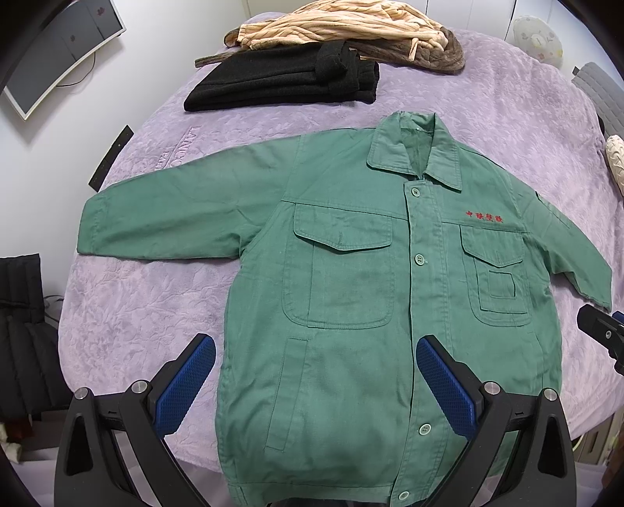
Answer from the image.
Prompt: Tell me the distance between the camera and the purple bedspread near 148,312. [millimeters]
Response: 289

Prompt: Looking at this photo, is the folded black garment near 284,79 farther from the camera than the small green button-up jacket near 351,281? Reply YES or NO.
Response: YES

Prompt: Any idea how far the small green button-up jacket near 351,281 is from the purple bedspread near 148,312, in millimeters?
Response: 295

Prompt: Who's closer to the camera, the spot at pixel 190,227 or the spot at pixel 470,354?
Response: spot at pixel 470,354

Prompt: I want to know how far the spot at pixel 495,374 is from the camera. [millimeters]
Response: 228

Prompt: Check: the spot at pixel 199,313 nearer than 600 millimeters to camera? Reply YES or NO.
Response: YES

